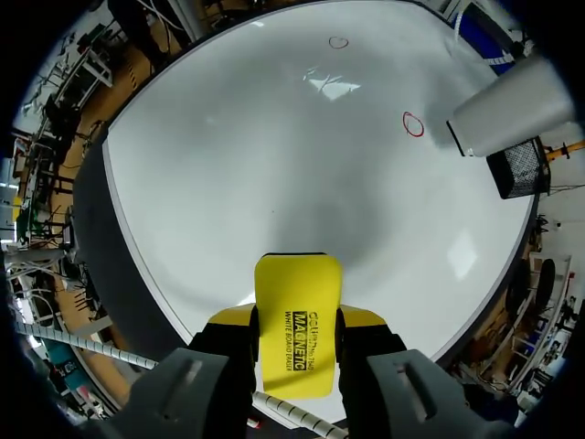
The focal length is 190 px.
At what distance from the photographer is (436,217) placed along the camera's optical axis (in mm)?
165

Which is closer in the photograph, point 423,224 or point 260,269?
point 260,269

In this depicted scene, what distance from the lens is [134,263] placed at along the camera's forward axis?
17.2 centimetres

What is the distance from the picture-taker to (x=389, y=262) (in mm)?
165

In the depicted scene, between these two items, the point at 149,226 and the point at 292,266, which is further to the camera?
the point at 149,226

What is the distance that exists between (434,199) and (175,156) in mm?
286

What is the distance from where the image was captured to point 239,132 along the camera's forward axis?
17.2cm

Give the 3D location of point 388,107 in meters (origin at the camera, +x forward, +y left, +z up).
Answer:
(0.169, -0.101, 0.130)

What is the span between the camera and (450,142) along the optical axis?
0.544ft

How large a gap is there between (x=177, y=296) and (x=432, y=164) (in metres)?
0.314

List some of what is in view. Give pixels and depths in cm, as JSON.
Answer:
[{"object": "eraser", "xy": [297, 301], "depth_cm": 9.1}]

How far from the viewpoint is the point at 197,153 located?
0.173 meters

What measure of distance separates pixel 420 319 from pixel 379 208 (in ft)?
0.444

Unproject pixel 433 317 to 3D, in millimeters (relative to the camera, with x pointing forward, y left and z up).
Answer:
(162, -158, -108)

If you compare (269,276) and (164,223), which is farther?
(164,223)

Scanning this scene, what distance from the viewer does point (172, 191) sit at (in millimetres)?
173

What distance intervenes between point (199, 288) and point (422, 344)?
262 millimetres

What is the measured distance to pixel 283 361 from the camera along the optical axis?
87mm
